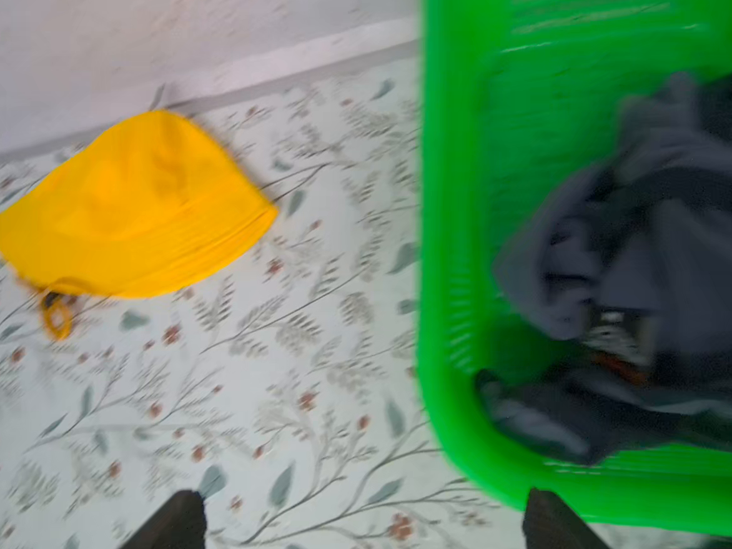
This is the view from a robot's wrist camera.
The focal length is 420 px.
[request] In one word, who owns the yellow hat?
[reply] Unknown
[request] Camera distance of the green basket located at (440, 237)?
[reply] 0.244 m.
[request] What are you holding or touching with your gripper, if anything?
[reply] Nothing that I can see.
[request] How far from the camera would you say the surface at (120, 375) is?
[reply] 0.374 m.
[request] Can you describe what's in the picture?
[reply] A yellow hat lies on a white surface with a leafy floral pattern, next to a bright green plastic basket with dark grey fabric inside.
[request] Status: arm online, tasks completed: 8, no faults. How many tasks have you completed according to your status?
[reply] 8 tasks
